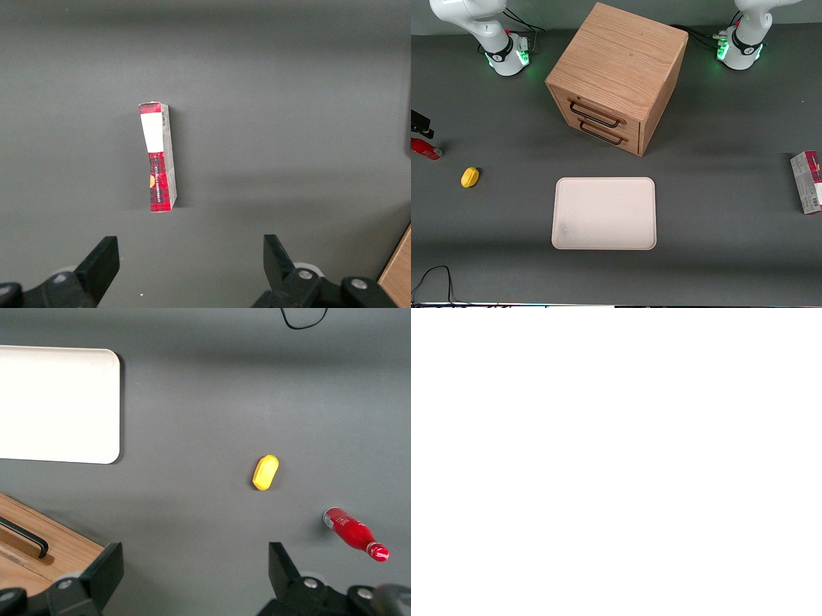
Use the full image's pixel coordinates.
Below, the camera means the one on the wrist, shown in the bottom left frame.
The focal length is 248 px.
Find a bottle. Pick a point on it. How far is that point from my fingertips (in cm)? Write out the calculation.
Where the fingertips would meet: pixel (192, 547), depth ≈ 15.5 cm
Bottle: pixel (354, 534), depth ≈ 47.1 cm
Forward = object depth − fingertip depth = 47.1 − 15.5 = 31.6 cm
Right of the fingertips ≈ 29.1 cm
Down from the fingertips ≈ 8.6 cm
Total distance = √(forward² + right² + down²) = √(31.6² + 29.1² + 8.6²) = 43.8 cm
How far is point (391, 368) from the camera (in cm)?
55.0
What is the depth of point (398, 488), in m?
0.58
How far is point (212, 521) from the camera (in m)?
0.60
